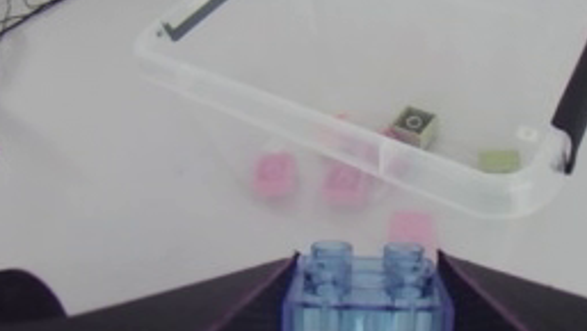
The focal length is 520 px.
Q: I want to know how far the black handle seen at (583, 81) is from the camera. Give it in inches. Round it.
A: 8 inches.
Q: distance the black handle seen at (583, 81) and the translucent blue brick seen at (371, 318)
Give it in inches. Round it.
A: 7 inches.
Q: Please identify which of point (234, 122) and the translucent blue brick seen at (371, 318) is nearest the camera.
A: The translucent blue brick seen at (371, 318).
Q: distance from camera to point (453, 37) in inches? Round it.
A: 15 inches.
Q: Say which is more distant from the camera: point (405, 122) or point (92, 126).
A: Point (92, 126).
